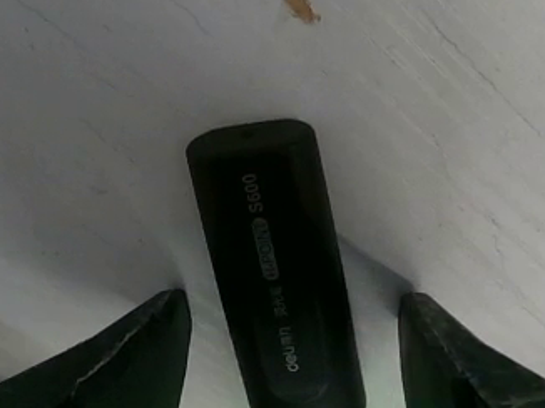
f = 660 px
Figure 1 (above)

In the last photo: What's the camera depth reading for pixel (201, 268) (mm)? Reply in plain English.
Pixel (201, 268) sits about 145 mm away.
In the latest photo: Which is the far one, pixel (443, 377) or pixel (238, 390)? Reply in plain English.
Pixel (238, 390) is deeper.
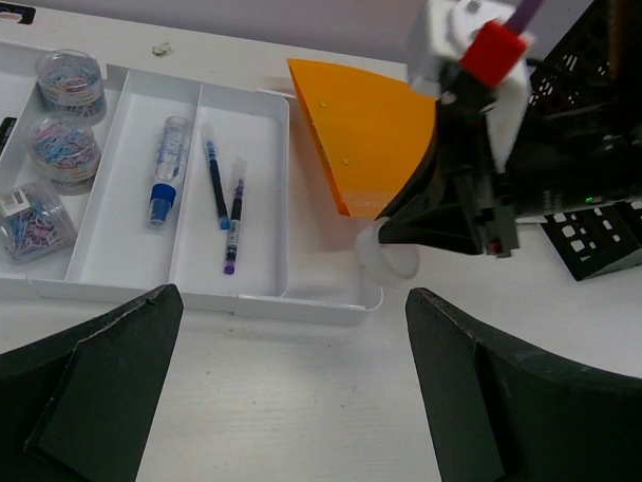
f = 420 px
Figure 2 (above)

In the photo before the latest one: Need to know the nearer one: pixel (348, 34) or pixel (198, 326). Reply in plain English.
Pixel (348, 34), I think.
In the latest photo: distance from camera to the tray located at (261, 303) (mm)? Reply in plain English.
Somewhere near 361 mm.
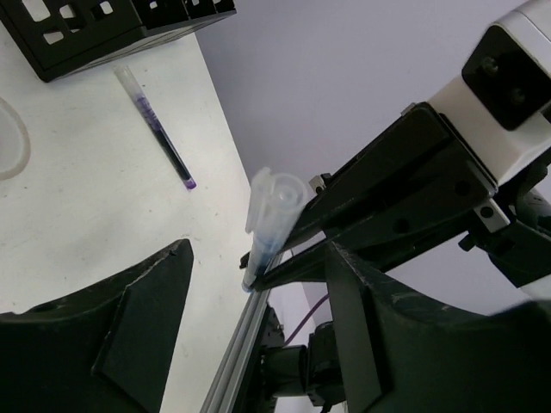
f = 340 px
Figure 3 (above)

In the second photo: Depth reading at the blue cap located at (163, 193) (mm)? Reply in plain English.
About 394 mm from the camera.
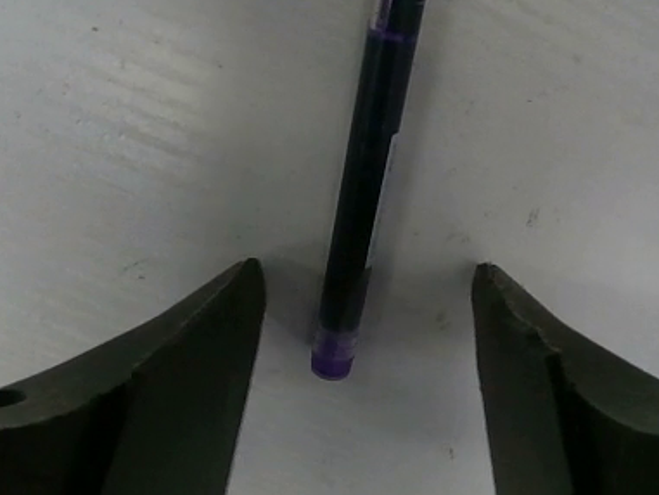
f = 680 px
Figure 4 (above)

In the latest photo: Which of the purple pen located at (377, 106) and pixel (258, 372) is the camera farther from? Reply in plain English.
Looks like pixel (258, 372).
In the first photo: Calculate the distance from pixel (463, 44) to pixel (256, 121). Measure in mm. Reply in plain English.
Close to 40 mm.
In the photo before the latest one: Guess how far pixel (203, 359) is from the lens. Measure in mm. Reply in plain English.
The camera is 344 mm from pixel (203, 359).
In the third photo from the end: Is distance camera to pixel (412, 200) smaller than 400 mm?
Yes.
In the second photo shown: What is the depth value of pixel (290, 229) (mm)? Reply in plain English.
448 mm or so.
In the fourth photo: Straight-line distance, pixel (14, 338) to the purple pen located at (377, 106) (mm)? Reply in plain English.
That's roughly 99 mm.
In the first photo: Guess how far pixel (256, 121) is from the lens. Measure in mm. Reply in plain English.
The depth is 124 mm.
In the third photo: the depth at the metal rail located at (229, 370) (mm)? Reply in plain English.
About 381 mm from the camera.
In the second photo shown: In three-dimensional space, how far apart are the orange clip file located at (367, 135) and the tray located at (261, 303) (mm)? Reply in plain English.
It comes to 243 mm.
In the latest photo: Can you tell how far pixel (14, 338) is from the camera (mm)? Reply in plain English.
About 162 mm from the camera.
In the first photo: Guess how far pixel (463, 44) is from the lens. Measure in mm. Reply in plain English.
Pixel (463, 44) sits about 114 mm away.
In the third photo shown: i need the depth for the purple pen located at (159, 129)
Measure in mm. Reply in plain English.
Estimated at 347 mm.
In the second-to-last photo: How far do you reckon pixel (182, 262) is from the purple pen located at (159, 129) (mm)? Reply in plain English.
approx 245 mm
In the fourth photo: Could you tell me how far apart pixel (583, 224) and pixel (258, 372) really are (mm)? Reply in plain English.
It's about 83 mm.
